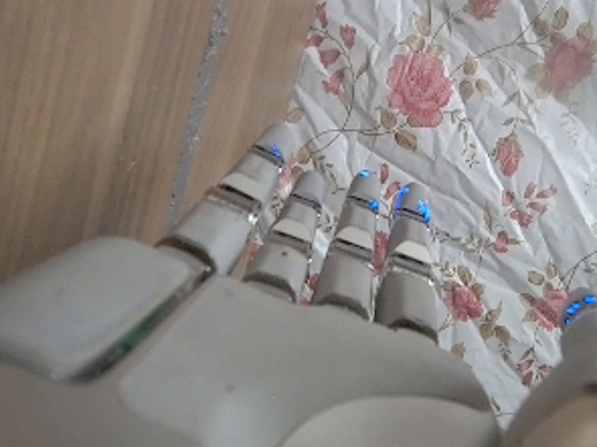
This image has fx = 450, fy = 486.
The z-distance from the camera to the surface at (569, 227) is 49.5 cm.
Seen from the camera, the surface at (290, 87) lies at a depth of 50.7 cm.
From the lens, the surface at (523, 312) is about 52.8 cm away.
The surface at (523, 312) and the surface at (569, 227) are 11.3 cm apart.
The scene depth at the surface at (496, 77) is 49.4 cm.
